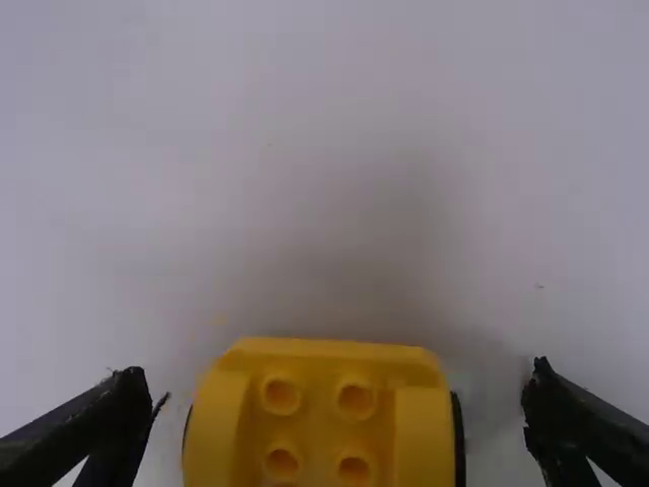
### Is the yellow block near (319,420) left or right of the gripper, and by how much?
Left by 0.3 centimetres.

